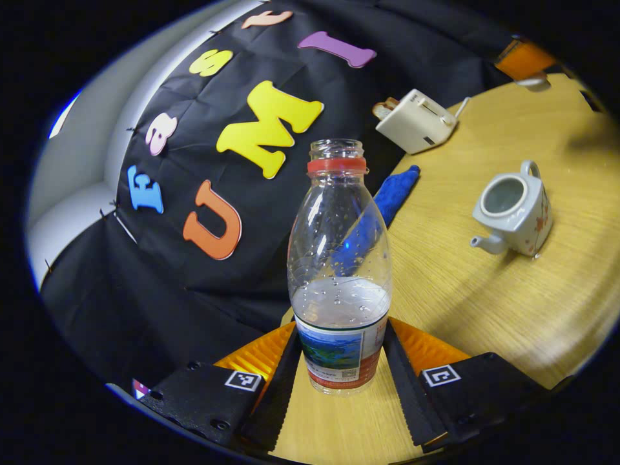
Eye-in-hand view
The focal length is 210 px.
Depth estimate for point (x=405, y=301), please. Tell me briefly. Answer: Point (x=405, y=301) lies at roughly 23.8 cm from the camera.
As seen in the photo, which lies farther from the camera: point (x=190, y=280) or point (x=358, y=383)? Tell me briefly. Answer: Between point (x=358, y=383) and point (x=190, y=280), the one that lies farther from the camera is point (x=190, y=280).
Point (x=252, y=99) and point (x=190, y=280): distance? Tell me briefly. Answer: Point (x=252, y=99) and point (x=190, y=280) are 83.0 cm apart.
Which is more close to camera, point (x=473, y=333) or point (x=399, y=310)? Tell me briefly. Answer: Comparing how far point (x=473, y=333) and point (x=399, y=310) are from the camera, the nearer is point (x=473, y=333).
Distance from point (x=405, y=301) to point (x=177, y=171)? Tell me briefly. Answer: Between point (x=177, y=171) and point (x=405, y=301), the distance is 87.5 cm.
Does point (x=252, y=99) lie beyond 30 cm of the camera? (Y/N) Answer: Y
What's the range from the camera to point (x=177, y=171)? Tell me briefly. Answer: Along the camera's viewing axis, point (x=177, y=171) is 66.6 cm out.
